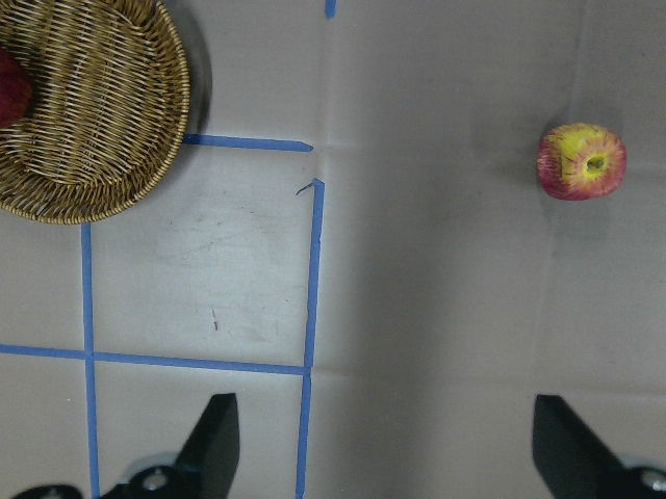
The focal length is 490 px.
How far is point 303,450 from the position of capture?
1.780 feet

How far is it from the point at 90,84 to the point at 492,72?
1.241 ft

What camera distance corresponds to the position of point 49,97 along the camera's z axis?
0.459 metres

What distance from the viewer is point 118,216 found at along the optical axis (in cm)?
48.8

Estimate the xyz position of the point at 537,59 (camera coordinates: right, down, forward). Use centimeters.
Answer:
(18.1, -17.7, 45.0)

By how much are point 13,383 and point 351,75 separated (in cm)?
48.8

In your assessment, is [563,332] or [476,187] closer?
[476,187]

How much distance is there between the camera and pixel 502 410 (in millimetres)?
532

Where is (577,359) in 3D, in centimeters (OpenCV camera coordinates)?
(25.1, 11.7, 51.9)

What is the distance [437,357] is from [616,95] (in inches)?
12.24

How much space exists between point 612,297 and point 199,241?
0.430 m

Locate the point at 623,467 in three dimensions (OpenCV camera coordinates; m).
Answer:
(0.061, 0.047, 0.105)

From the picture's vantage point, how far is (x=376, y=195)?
48.2cm

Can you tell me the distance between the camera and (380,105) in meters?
0.462

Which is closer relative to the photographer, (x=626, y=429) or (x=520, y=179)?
(x=520, y=179)

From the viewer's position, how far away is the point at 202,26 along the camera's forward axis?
0.448 metres

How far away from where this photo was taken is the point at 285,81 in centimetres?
45.9

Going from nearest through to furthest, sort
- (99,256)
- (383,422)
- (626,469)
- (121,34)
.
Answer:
(626,469), (121,34), (99,256), (383,422)

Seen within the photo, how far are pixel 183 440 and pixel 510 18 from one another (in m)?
0.546

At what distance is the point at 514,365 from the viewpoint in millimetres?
521

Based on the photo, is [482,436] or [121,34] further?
[482,436]

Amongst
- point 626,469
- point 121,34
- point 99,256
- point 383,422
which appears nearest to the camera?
point 626,469

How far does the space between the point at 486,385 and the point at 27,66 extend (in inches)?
21.96
